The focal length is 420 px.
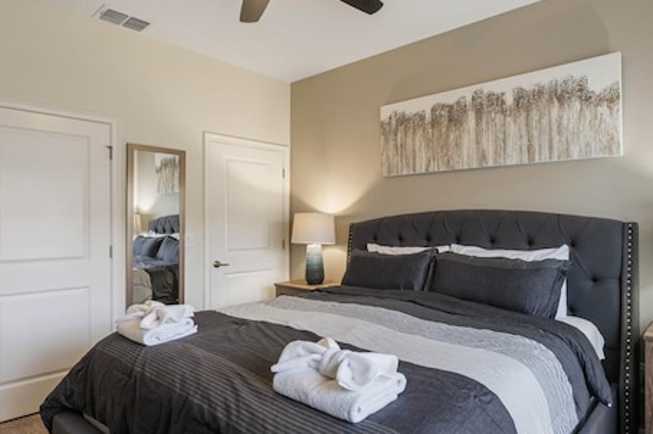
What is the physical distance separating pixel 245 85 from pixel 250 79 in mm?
97

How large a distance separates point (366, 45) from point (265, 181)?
170 cm

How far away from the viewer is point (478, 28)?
3030 mm

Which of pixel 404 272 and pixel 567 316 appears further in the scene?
pixel 404 272

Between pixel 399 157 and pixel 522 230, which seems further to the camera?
pixel 399 157

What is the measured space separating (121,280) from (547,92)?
346 cm

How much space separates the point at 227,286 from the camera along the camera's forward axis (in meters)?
4.12

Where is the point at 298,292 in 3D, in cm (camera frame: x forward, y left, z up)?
(365, 23, -66)

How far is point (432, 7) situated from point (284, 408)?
275 cm

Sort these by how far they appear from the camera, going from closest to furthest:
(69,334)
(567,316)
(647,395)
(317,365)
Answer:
(317,365) < (647,395) < (567,316) < (69,334)

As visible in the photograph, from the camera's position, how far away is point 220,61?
408 cm

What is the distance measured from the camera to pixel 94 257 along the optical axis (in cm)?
339

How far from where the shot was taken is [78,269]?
333 cm

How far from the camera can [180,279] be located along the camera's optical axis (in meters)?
3.80

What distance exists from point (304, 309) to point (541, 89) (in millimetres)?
2105

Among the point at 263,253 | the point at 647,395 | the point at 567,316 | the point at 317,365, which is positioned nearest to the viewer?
the point at 317,365

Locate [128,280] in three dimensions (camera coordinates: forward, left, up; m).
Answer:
(3.54, 1.56, -0.51)

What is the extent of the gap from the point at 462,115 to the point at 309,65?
1.70 m

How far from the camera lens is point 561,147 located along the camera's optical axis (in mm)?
2554

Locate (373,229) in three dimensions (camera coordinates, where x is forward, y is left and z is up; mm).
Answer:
(3567, -415, -107)

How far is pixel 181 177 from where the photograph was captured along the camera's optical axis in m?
3.83

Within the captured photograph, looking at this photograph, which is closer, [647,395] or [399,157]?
[647,395]

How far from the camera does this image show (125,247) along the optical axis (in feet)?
11.6
